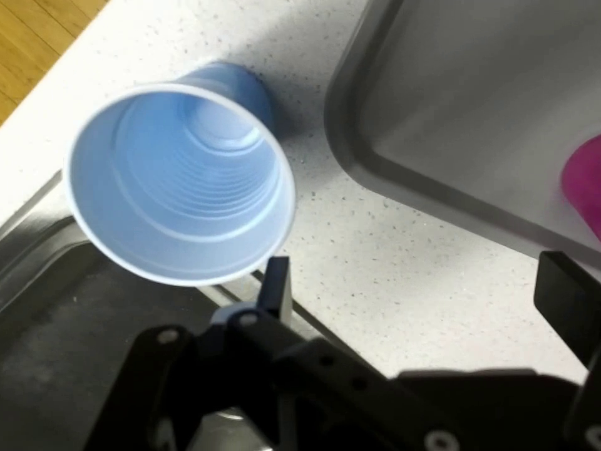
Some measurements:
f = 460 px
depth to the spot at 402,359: 40.2 cm
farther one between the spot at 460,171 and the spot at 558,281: the spot at 460,171
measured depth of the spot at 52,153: 30.8 cm
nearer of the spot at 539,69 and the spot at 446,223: the spot at 539,69
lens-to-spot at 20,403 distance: 59.8 cm
